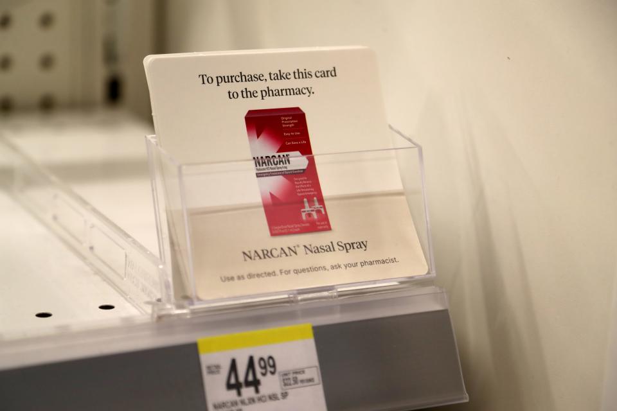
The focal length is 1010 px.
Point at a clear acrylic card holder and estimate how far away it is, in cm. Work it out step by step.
Position in the image: (241, 230)
Edges: (160, 237), (428, 222)
Size in the image = √((428 - 160)² + (237 - 222)²) = 268 px
Physical size ≈ 10.5 cm
Distance = focal length · physical size / size in the image = 1010 · 10.5 / 268 = 39.6 cm
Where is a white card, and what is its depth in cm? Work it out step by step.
Position in the image: (221, 113)
Edges: (152, 102), (381, 96)
Size in the image = √((381 - 152)² + (102 - 96)²) = 229 px
Physical size ≈ 9.6 cm
Distance = focal length · physical size / size in the image = 1010 · 9.6 / 229 = 42.3 cm
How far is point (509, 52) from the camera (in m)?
0.418
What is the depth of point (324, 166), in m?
0.413
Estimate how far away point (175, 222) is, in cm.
39.1
